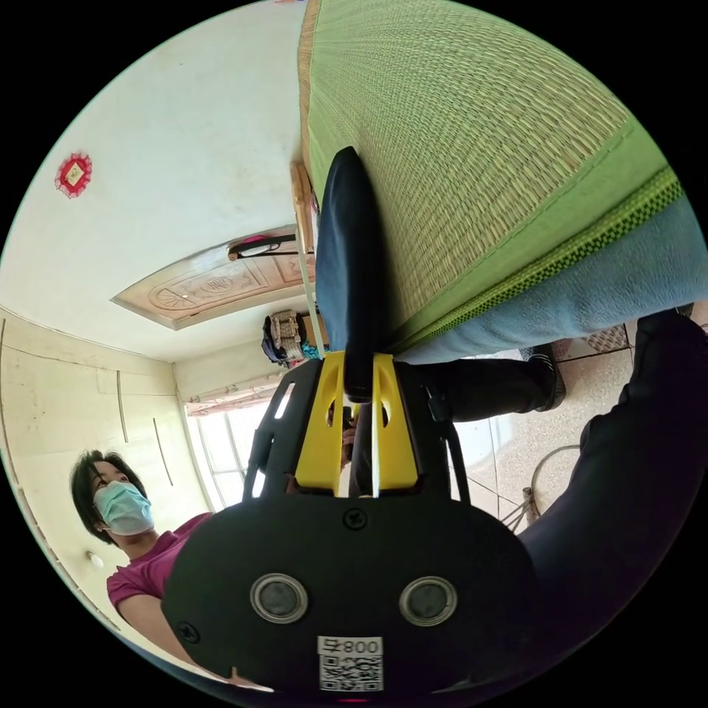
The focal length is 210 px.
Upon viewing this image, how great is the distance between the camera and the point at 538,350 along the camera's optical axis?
50.3 centimetres

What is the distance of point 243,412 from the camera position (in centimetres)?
380.3

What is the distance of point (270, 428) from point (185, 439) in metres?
5.27

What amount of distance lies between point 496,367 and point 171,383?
514.2cm

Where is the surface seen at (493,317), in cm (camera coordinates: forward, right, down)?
(12.0, 9.1, -2.9)

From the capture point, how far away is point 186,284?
162.3 cm

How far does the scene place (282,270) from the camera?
6.866 ft

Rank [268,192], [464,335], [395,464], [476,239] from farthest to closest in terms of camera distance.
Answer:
[268,192] > [464,335] > [476,239] > [395,464]

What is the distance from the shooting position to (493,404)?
1.493 feet

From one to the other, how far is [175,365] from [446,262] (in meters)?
5.15

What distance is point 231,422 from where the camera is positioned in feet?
12.35

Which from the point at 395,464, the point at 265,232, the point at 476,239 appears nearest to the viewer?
the point at 395,464

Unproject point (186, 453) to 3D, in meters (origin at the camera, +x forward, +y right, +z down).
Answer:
(3.289, -3.683, 1.985)

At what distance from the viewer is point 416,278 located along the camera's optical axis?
0.581 feet

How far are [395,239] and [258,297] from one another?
2.77m

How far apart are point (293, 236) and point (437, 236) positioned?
168.0cm

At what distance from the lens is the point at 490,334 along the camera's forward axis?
0.14 m

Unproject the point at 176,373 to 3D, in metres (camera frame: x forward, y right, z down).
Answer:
(3.433, -3.859, 0.262)

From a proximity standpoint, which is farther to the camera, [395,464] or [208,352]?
[208,352]

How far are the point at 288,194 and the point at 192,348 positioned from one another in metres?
3.46

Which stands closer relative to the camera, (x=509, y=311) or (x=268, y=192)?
(x=509, y=311)

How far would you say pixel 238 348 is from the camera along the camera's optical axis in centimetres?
366.9

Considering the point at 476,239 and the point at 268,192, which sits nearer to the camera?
the point at 476,239
